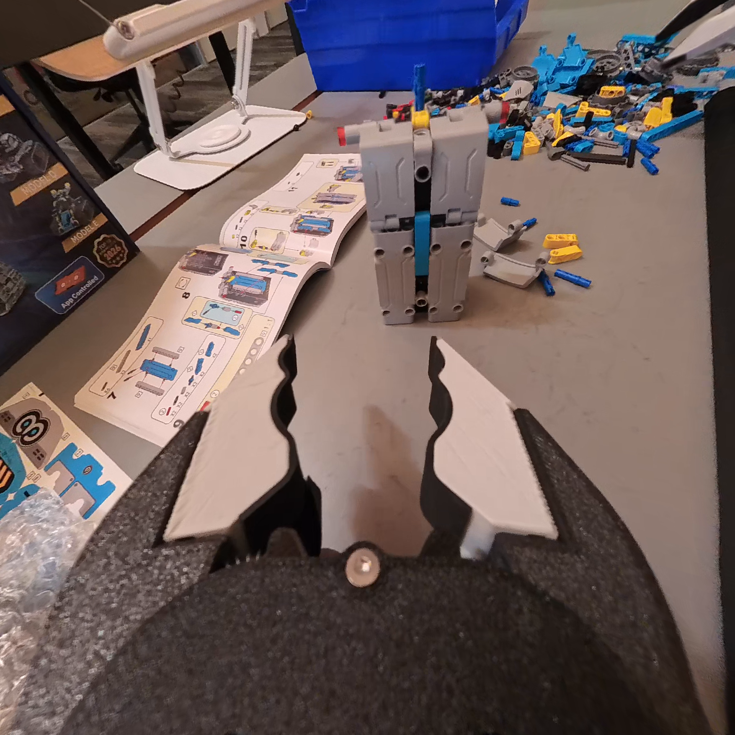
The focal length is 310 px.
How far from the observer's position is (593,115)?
1.086 feet

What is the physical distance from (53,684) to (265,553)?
0.033m

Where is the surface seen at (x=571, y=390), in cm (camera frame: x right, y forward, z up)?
(11.9, 18.0, -1.3)

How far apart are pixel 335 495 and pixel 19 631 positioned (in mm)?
128

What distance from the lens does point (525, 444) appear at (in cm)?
8.0

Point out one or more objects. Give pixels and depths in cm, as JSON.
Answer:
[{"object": "upright block assembly", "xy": [423, 222], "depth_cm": 16.0}, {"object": "open instruction booklet", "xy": [254, 286], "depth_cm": 24.1}, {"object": "worktop", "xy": [596, 378], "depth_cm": 18.2}]

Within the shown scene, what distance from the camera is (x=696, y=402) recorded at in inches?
6.55

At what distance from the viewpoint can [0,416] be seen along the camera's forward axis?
22.8cm

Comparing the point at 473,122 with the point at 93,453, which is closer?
the point at 473,122

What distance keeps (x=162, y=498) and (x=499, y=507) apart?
0.236ft

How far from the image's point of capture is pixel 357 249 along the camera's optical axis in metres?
0.278

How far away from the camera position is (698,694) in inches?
4.40

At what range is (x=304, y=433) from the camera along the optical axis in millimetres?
189

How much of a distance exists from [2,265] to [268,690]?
0.347 m

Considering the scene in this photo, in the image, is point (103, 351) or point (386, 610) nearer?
point (386, 610)

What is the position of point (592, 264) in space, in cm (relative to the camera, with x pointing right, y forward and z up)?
(16.7, 22.9, 7.7)

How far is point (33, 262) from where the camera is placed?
9.79 inches

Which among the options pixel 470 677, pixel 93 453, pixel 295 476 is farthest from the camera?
pixel 93 453
